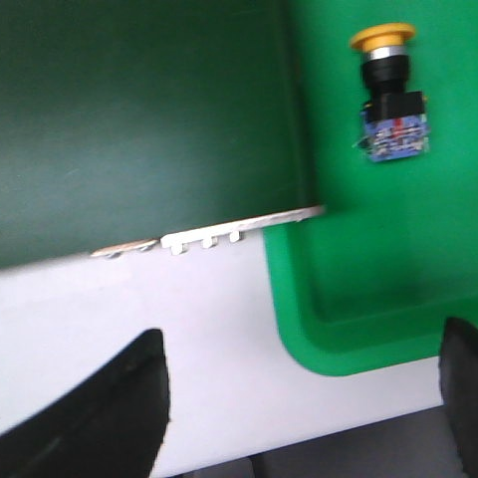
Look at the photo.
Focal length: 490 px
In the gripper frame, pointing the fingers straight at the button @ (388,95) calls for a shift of 4.7 centimetres right and 4.2 centimetres up.
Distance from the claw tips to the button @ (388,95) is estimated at 20.8 centimetres.
